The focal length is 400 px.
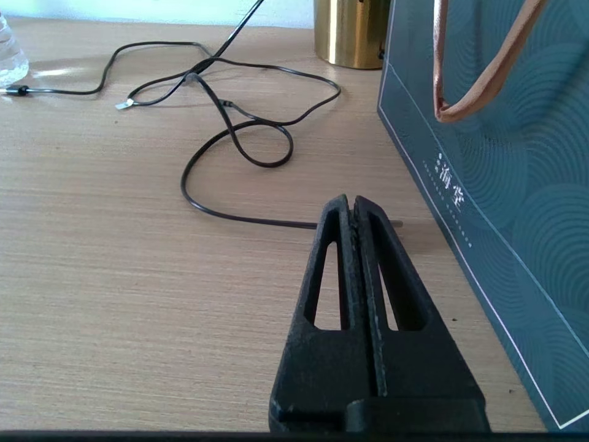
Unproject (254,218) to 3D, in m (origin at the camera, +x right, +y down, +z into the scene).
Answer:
(-0.030, -0.002, 0.308)

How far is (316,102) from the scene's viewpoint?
421 mm

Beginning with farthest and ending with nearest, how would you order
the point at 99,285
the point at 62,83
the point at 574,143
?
the point at 62,83 → the point at 99,285 → the point at 574,143

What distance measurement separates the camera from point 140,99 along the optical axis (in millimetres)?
439

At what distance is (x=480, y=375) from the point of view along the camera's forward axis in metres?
0.222

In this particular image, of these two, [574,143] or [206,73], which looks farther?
[206,73]

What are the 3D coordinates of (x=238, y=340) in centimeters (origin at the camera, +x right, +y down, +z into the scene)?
(-3.3, 7.2, 24.2)

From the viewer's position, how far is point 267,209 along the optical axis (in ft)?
1.047

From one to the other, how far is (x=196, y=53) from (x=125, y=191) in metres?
0.253

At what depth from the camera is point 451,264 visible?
0.906 ft

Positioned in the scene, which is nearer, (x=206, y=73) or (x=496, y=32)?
(x=496, y=32)

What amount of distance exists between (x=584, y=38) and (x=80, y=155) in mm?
386

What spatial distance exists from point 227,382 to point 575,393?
17.6 centimetres

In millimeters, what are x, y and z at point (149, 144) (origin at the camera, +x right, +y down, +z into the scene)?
(-137, -72, 382)

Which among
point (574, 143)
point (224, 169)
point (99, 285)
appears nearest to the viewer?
point (574, 143)

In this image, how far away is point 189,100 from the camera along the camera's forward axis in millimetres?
432

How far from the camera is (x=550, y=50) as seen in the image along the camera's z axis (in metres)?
0.162

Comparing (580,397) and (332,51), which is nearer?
(580,397)

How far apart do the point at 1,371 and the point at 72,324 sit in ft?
0.135

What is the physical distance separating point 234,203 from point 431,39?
0.622 ft

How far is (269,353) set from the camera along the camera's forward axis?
234 mm

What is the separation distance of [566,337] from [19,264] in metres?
0.345

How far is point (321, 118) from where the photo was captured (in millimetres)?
400
